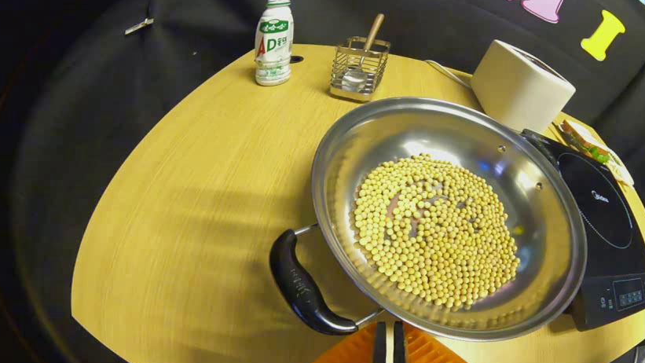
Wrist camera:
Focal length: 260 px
Question: Looking from the camera, how much further away is the point at (446, 229) than the point at (452, 273)? Use centimetres. Number only.
Answer: 3.2

Question: How far back from the lens is the wooden table @ (201, 236)? Use centimetres. Number only.
Answer: 22.9

Question: Quick check: how far is the point at (471, 56) from the wooden table @ (201, 236)? Use centimetres. Number only.
Answer: 80.0

Question: What is the depth value of the point at (282, 169)? Use centimetres. Number only.
Answer: 29.0

